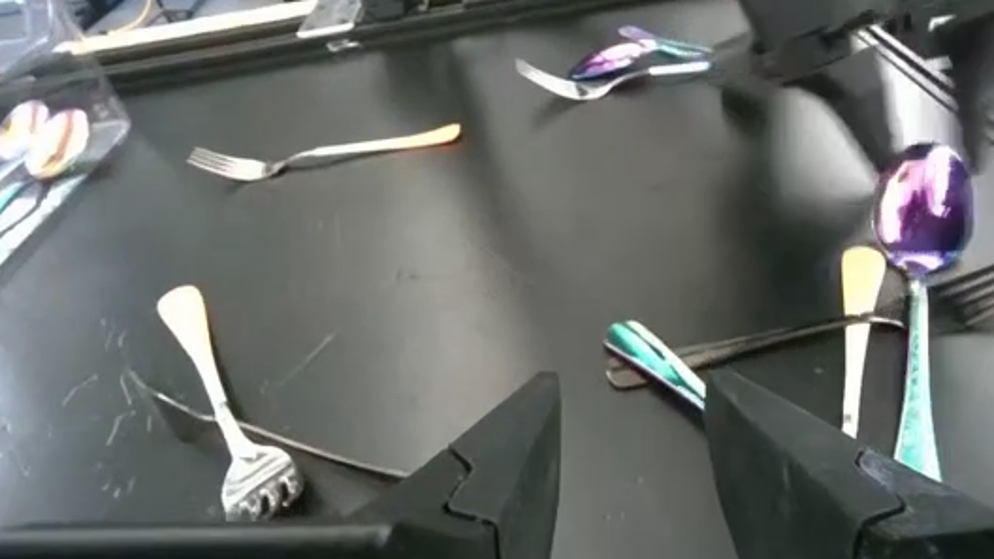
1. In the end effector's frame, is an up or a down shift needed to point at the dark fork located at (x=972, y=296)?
down
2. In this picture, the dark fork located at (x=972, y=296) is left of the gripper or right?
right
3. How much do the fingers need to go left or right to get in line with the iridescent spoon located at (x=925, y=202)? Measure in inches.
4.9 right
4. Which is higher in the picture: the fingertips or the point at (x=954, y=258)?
the point at (x=954, y=258)
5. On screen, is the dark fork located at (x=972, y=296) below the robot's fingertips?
no
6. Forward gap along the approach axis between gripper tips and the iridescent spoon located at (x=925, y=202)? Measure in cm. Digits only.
13.8
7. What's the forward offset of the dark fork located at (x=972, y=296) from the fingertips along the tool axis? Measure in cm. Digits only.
14.0
